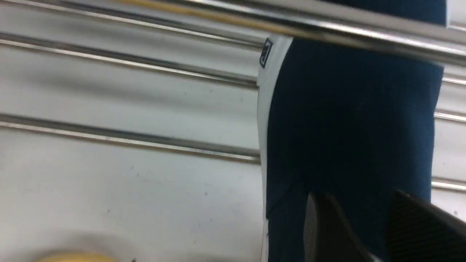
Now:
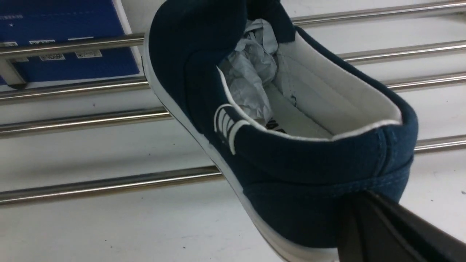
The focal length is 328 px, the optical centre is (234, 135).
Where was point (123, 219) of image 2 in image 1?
[150, 155]
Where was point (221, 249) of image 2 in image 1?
[236, 209]
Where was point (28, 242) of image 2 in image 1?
[52, 152]
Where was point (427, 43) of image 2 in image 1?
out of view
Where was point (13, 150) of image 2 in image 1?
[40, 45]
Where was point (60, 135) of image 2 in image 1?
[93, 42]
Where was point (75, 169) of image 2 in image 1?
[107, 88]
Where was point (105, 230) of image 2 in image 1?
[131, 160]
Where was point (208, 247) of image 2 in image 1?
[225, 204]
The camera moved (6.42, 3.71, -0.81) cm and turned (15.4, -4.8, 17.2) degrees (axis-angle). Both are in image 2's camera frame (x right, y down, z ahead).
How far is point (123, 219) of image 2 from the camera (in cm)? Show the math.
In image 1: (150, 155)
Lens distortion: small
Corrected for the turn = (150, 155) rotated by (-15.4, 4.8, -17.2) degrees = (198, 266)
Disparity in x = 198 − 123 = 75 px
Pixels from centre = 198 − 234 = -36 px
Depth = (focal length × move right − pixels from centre × move ahead) ÷ disparity = (328 × 6.42 − (-36) × (-0.81)) ÷ 75 = (2105.76 − 29.16) ÷ 75 = 2076.6 ÷ 75 = 27.7 cm
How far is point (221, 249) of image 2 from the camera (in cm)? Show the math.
In image 1: (236, 209)
Lens distortion: small
Corrected for the turn = (236, 209) rotated by (-15.4, 4.8, -17.2) degrees = (303, 301)
Disparity in x = 303 − 221 = 82 px
Pixels from centre = 303 − 234 = 69 px
Depth = (focal length × move right − pixels from centre × move ahead) ÷ disparity = (328 × 6.42 − 69 × (-0.81)) ÷ 82 = (2105.76 − (-55.89)) ÷ 82 = 2161.65 ÷ 82 = 26.4 cm
